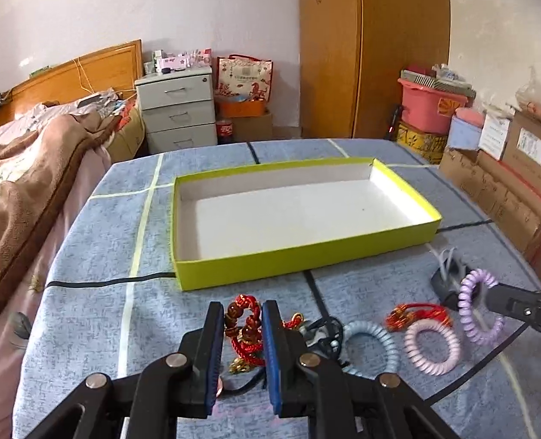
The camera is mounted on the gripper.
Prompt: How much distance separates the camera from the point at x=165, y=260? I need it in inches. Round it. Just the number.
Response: 9

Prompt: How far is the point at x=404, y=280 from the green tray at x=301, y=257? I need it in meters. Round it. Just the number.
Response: 0.11

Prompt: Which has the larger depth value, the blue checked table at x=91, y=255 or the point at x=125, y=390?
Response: blue checked table at x=91, y=255

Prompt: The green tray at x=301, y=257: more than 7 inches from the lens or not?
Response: yes

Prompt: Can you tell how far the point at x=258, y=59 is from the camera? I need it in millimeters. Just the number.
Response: 1532

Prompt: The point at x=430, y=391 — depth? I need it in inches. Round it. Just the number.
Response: 5

